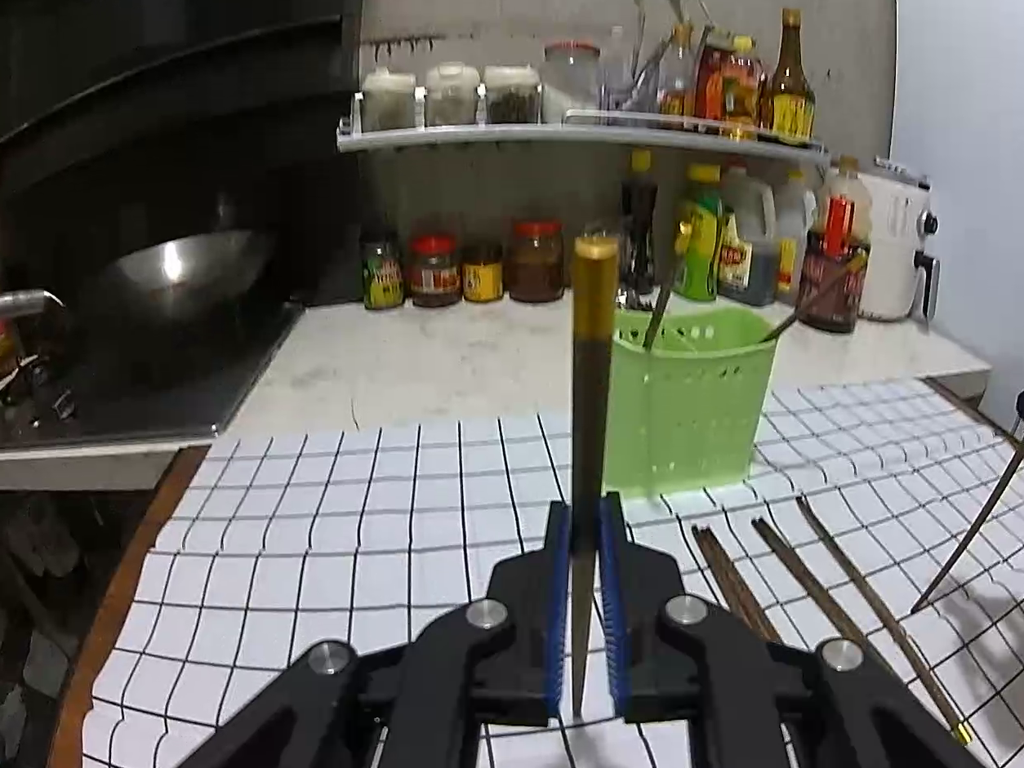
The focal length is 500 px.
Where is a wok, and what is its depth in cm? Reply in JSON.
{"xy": [182, 285], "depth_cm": 48.8}
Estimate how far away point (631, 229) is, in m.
0.82
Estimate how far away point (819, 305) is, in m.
0.75
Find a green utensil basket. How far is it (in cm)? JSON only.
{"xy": [686, 402], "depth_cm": 36.7}
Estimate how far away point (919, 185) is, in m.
0.71
